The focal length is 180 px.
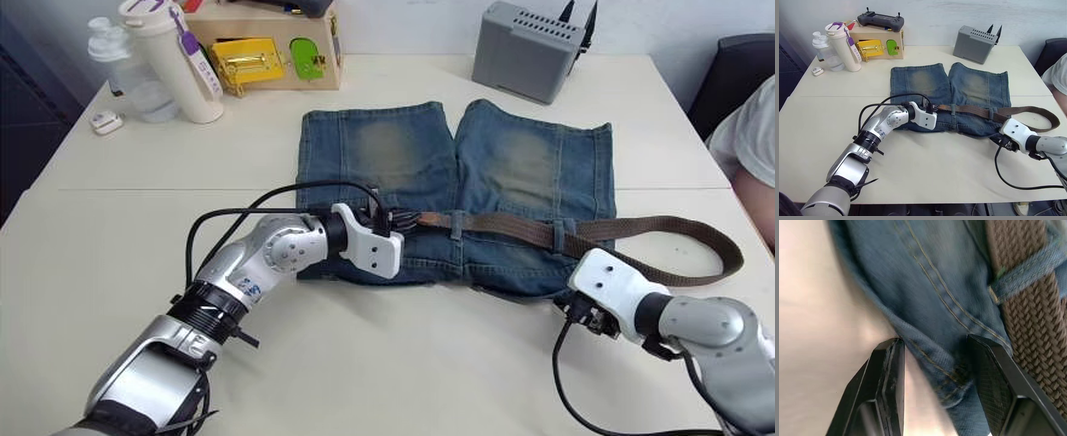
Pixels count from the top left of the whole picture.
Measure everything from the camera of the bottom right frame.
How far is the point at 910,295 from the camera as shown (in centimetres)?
8.7

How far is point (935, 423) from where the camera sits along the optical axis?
99mm

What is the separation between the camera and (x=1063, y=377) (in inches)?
3.91

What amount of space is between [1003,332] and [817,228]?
11.8 cm

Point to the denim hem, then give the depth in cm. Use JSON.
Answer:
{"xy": [937, 355], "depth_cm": 8.8}

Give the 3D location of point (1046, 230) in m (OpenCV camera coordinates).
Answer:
(0.074, -0.057, 0.104)

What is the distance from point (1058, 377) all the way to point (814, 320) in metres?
0.134

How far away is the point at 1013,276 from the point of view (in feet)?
0.358

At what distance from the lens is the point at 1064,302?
102 millimetres

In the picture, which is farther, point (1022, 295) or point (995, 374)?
point (1022, 295)

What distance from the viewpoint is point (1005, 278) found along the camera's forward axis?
0.366 feet

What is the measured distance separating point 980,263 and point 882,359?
0.090m

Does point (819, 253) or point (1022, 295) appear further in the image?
point (1022, 295)

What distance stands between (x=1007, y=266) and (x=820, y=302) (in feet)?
0.365

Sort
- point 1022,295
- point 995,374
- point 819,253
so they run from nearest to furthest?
point 995,374, point 819,253, point 1022,295

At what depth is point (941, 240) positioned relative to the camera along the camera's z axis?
0.109 metres

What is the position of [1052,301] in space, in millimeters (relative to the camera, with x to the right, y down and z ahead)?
(76, -15, 102)

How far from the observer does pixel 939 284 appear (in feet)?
0.342
